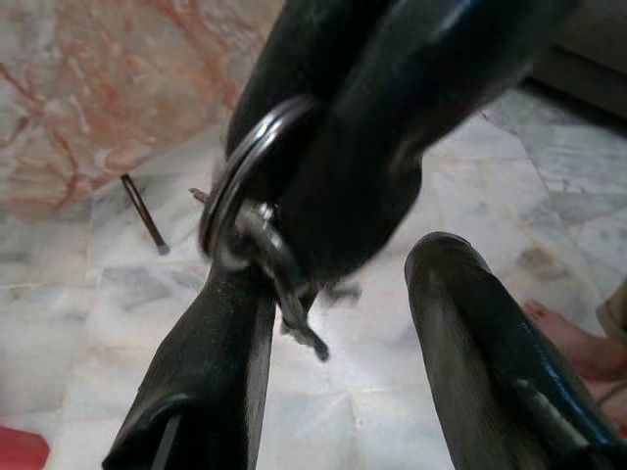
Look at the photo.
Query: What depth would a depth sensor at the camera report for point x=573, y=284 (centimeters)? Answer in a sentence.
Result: From the lens, point x=573, y=284 is about 91.0 centimetres away.
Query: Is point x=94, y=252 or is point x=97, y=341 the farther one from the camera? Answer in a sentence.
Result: In this photo, of point x=94, y=252 and point x=97, y=341, the more distant one is point x=94, y=252.
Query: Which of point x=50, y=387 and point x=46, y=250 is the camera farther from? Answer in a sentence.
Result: Of point x=50, y=387 and point x=46, y=250, the more distant from the viewpoint is point x=46, y=250.
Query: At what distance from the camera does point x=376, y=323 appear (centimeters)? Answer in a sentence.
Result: The distance between the lens and point x=376, y=323 is 85.5 centimetres.
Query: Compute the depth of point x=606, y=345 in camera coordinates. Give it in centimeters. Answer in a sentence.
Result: Seen from the camera, point x=606, y=345 lies at a depth of 79.6 centimetres.
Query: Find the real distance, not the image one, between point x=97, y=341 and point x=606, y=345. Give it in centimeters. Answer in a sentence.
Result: The estimated distance from point x=606, y=345 to point x=97, y=341 is 106.4 centimetres.
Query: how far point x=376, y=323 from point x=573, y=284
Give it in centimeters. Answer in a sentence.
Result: In the real scene, point x=376, y=323 and point x=573, y=284 are separated by 47.0 centimetres, point to point.
